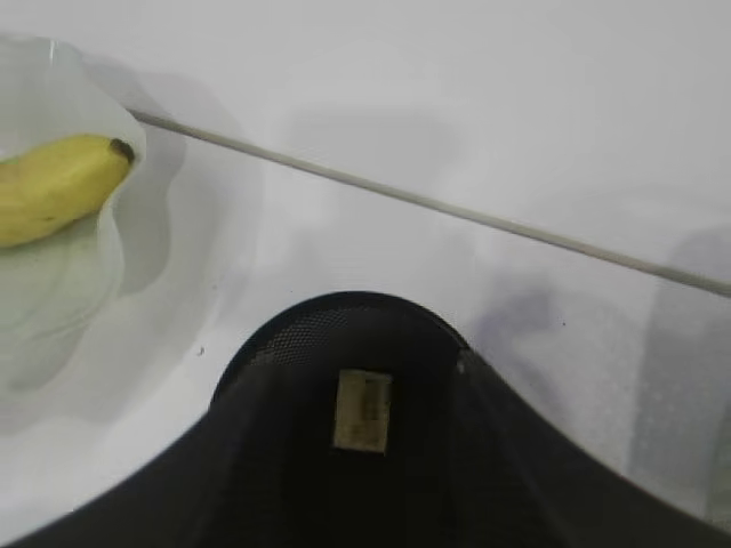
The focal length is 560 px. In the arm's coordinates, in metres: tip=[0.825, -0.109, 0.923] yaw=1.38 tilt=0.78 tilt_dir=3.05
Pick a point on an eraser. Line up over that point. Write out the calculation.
Eraser: at (362, 409)
Where the gripper would land: (384, 410)
Error right in the image ≈ -0.009 m
Error up in the image ≈ 0.000 m
Image right, in the arm's axes = (cos(yaw), sin(yaw)) = (cos(1.38), sin(1.38)) = (0.190, 0.982)
Image up, in the arm's axes = (-sin(yaw), cos(yaw)) = (-0.982, 0.190)
Move = error right * image right + error up * image up = -0.009 * (0.190, 0.982) + 0.000 * (-0.982, 0.190) = (-0.002, -0.009) m
Goal = tip + move = (0.825, -0.109) + (-0.002, -0.009) = (0.823, -0.118) m
Length of the move = sqrt((-0.002)^2 + (-0.009)^2) = 0.009 m
Lined up before the move (within 0.02 m)? 0.009 < 0.02, so yes
